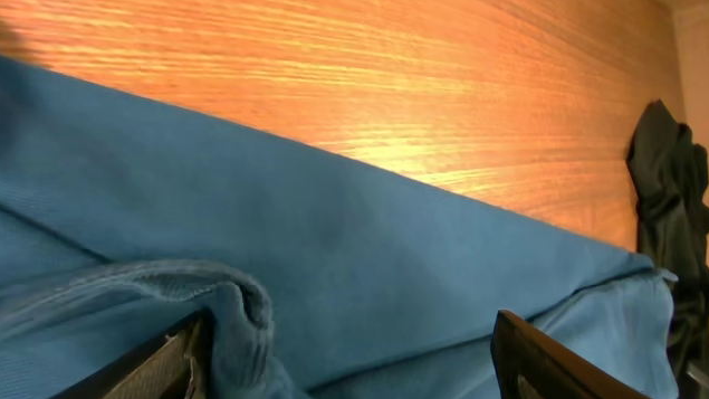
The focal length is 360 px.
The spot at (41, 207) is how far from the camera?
Maybe 11.3 cm.
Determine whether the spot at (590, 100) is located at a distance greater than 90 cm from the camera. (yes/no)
No
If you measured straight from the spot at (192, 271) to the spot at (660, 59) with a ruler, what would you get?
Approximately 75.7 cm.
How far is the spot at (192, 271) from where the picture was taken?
Approximately 13.2 cm.
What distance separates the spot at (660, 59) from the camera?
Its depth is about 58.1 cm.
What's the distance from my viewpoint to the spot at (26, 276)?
That's 11.1 cm.
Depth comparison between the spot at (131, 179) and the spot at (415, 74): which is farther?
The more distant is the spot at (415, 74).
